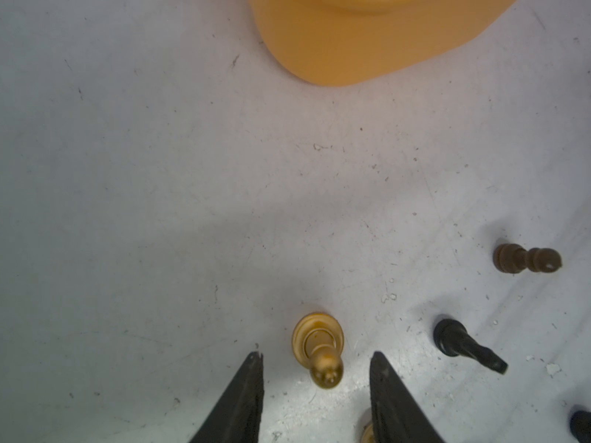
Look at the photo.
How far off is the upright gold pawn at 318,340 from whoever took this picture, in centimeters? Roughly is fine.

11 centimeters from the camera.

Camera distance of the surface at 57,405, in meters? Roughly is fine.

It's roughly 0.12 meters from the lens.

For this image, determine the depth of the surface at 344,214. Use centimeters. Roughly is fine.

Around 13 centimeters.

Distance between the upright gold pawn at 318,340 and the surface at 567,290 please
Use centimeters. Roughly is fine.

About 15 centimeters, straight-line.

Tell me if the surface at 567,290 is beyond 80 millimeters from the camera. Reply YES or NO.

YES

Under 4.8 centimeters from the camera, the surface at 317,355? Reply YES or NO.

NO

